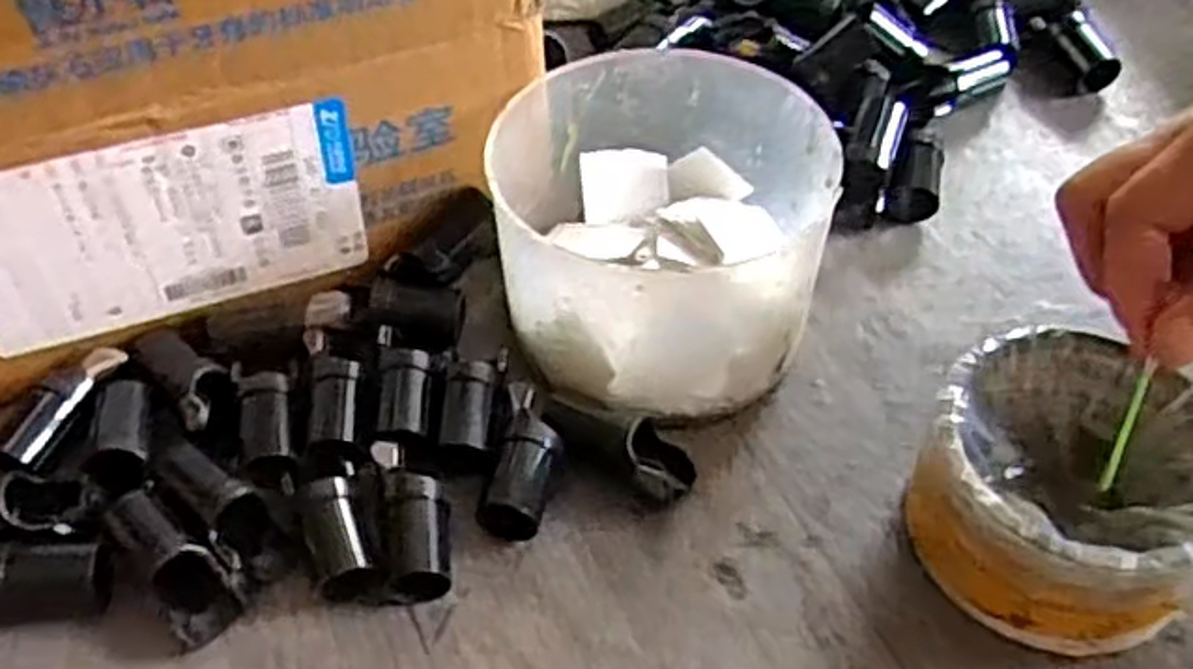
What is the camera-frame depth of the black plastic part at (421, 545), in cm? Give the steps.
Edges: (414, 472), (419, 602)
Physical span parallel to the image plane ~ 4.0 cm
Span in the image = sqrt((419 - 414)**2 + (602 - 472)**2) = 130 px
Focal length ~ 1110 px
Distance from the camera = focal length * physical span / span in the image = 1110 * 4.0 / 130 = 34.2 cm
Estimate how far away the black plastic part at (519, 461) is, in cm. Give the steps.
Edges: (532, 386), (495, 537)
Physical span parallel to the image plane ~ 5.1 cm
Span in the image = sqrt((532 - 495)**2 + (537 - 386)**2) = 155 px
Distance from the camera = focal length * physical span / span in the image = 1110 * 5.1 / 155 = 36.5 cm
